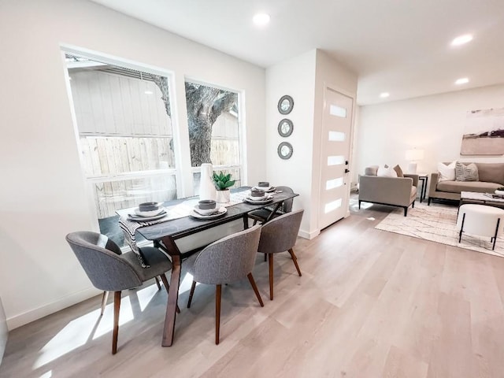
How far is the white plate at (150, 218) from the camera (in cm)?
164.2
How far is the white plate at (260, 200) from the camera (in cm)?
210.9
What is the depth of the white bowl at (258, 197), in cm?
211.9
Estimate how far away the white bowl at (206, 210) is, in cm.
170.3
